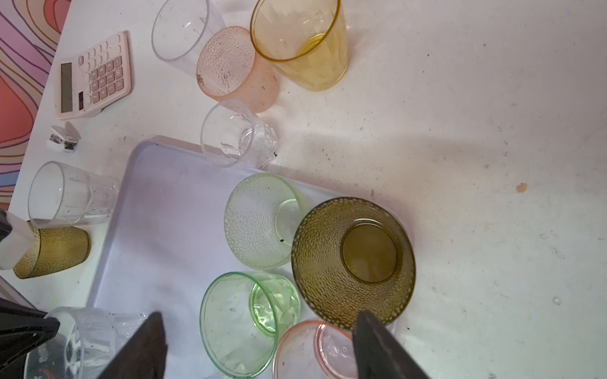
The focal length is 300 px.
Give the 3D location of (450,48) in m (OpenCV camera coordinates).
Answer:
(0.133, -0.124, 0.292)

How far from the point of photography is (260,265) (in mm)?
246

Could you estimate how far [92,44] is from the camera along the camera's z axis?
492 millimetres

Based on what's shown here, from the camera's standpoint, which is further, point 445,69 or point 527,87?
point 445,69

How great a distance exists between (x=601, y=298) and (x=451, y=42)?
0.690 feet

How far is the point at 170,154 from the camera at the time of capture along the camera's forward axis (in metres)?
0.387

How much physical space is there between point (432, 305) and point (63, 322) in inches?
13.09

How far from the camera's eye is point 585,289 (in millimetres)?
248

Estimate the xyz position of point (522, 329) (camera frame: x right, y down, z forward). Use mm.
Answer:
(155, 93, 256)

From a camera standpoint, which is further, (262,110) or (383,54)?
(262,110)

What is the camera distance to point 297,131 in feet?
1.090

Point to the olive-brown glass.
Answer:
[353, 261]

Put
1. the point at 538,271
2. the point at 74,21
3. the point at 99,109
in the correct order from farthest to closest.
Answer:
the point at 74,21 → the point at 99,109 → the point at 538,271

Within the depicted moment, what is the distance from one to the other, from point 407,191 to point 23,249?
1.060 feet

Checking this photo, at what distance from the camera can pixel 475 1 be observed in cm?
28.9

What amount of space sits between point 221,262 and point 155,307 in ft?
0.370

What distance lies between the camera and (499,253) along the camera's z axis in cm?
26.4

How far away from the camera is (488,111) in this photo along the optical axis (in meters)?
0.277
